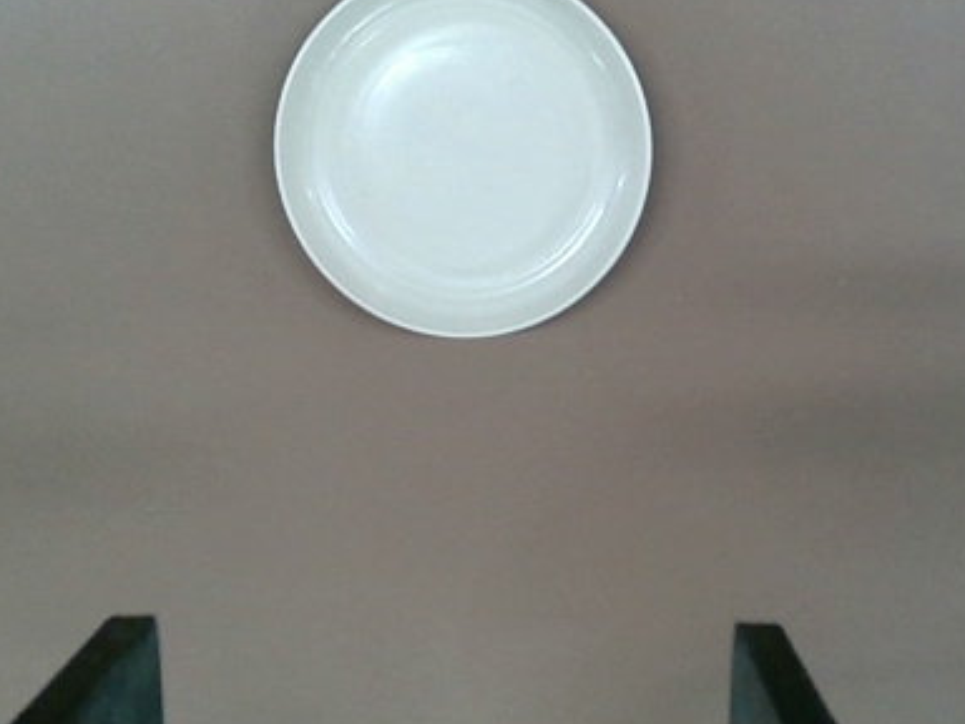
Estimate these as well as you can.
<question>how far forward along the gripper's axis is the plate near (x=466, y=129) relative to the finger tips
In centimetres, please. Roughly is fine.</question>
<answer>approx. 38 centimeters</answer>
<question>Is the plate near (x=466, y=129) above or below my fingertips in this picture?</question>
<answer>above</answer>
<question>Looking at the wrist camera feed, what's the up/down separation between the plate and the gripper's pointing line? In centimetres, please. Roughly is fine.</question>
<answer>up: 10 centimeters</answer>
